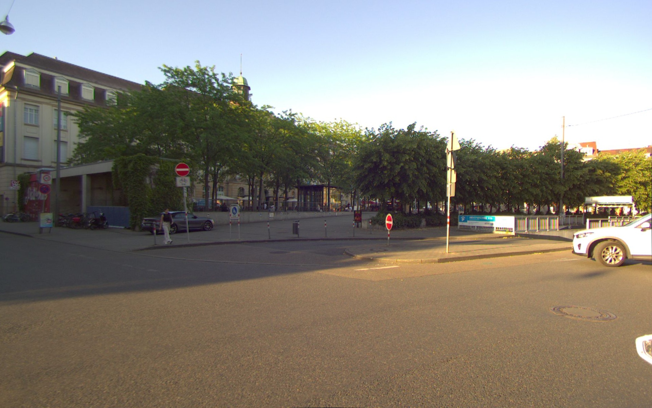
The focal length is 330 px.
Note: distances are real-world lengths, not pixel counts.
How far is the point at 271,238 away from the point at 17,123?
170 feet

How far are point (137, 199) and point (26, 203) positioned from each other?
85.5 feet

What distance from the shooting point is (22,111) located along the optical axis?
47.3m

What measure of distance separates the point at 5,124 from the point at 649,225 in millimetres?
65600

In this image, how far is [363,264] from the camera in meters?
9.75

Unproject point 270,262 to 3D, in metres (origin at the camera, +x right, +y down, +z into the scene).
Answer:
(-1.81, 1.66, 10.38)

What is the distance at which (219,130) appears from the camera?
2782 centimetres

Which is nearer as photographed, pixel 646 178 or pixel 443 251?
pixel 443 251

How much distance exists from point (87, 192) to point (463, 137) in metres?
33.6

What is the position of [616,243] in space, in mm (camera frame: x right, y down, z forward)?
(8217, 1022, 9556)

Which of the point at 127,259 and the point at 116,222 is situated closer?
the point at 127,259

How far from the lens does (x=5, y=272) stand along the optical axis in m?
7.84

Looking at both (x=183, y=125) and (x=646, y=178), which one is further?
(x=646, y=178)

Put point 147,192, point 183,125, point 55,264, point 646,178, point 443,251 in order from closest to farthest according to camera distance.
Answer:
point 55,264 < point 443,251 < point 147,192 < point 183,125 < point 646,178

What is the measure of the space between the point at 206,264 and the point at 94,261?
319cm

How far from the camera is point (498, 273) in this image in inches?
319

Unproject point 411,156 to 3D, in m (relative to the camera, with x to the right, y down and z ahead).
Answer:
(5.57, -3.24, 22.58)

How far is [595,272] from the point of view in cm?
832

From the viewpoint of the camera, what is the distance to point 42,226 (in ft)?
80.7

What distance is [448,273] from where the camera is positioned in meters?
8.30

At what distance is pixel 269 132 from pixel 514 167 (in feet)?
85.1

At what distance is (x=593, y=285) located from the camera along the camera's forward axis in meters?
6.64

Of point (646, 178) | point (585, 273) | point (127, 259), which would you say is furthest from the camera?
point (646, 178)
